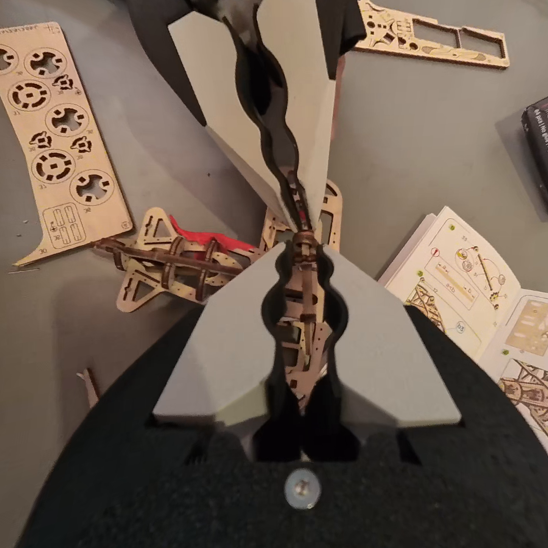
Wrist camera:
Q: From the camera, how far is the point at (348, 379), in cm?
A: Estimated at 7.0 cm.
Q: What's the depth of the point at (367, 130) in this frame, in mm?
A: Depth: 237 mm.
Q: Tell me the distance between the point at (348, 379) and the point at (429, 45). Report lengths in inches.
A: roughly 12.5 in
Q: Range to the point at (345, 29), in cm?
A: Looks like 13.6 cm.
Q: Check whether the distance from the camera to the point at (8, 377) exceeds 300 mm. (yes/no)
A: No.
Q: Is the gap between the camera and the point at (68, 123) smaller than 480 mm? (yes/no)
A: Yes.
